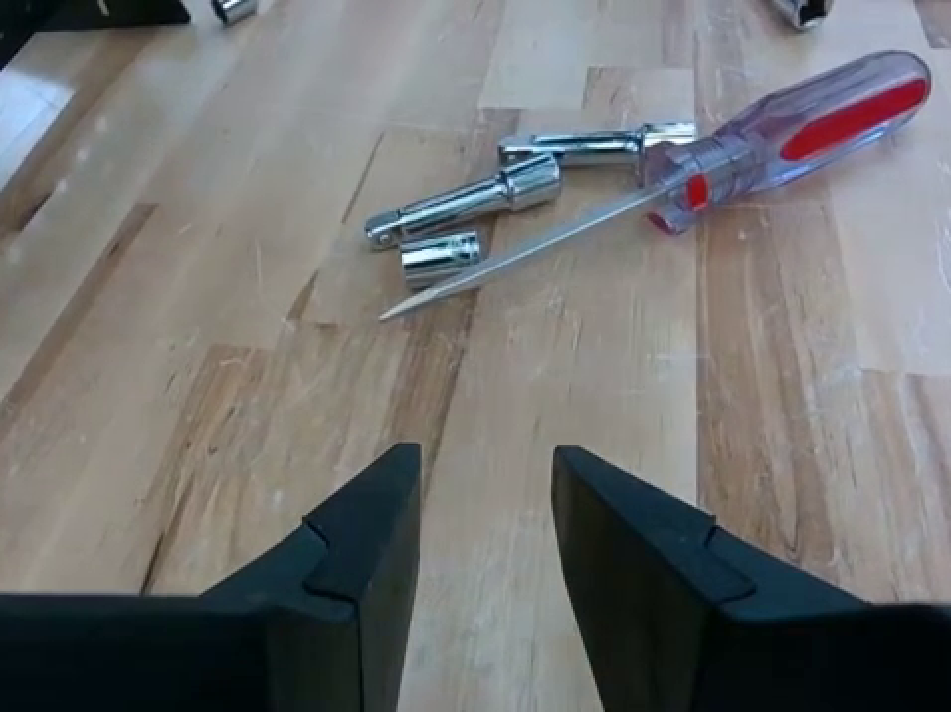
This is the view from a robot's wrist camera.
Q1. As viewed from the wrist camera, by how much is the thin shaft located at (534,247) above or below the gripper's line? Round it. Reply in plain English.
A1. Jog 2 cm up.

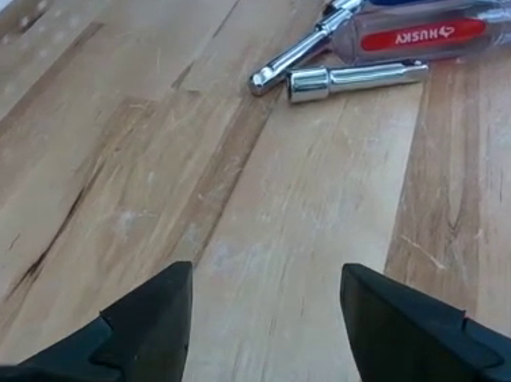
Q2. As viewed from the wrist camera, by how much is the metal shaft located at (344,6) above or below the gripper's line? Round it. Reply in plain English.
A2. Jog 8 cm up.

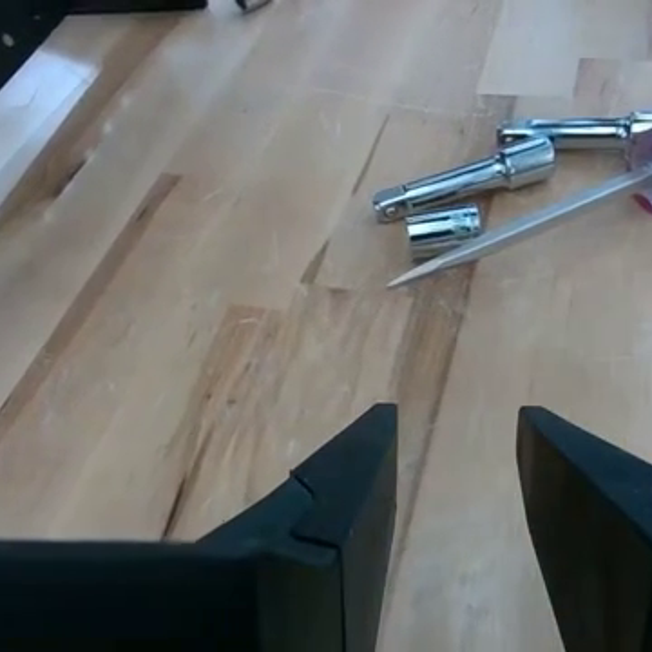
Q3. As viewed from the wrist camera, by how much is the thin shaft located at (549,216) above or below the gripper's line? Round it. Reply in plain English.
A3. Jog 2 cm up.

